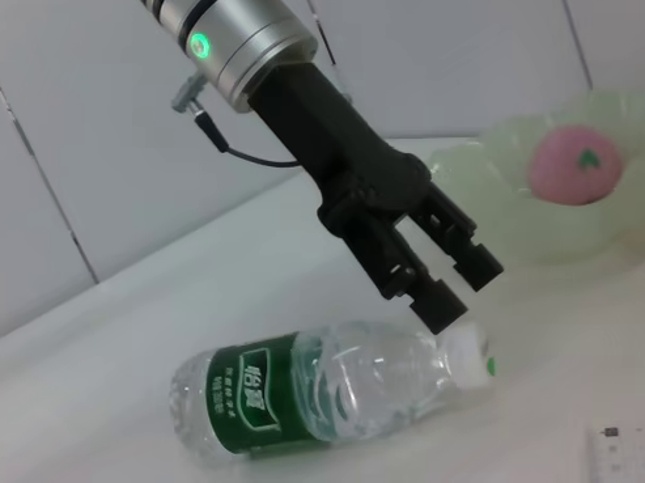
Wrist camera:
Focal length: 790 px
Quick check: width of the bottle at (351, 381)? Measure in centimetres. Looks like 5.7 centimeters.
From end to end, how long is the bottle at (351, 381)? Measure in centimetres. Somewhere around 17.8 centimeters.
